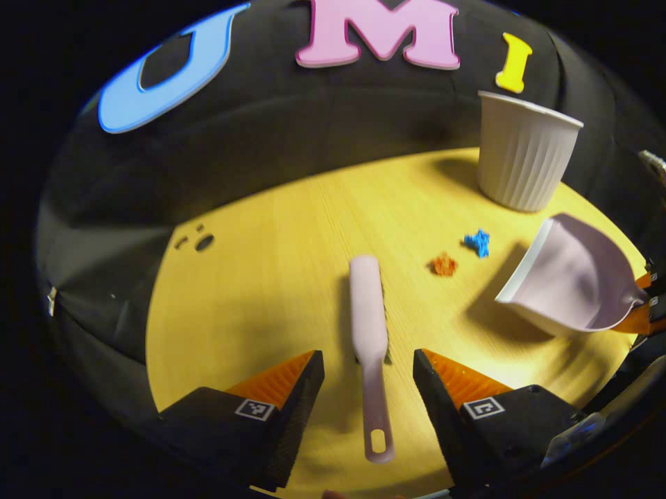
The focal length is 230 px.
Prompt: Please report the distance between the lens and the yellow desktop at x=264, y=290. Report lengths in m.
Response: Roughly 0.271 meters.

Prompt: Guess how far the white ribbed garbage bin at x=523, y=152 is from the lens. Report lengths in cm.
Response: I'd say 19.2 centimeters.

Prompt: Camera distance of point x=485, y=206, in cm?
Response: Close to 28.6 centimeters.

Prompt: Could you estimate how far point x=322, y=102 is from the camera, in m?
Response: 0.311 meters, roughly.

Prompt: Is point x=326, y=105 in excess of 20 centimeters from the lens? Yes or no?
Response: yes

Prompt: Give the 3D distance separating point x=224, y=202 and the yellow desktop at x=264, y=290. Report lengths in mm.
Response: My estimate is 283 millimeters.

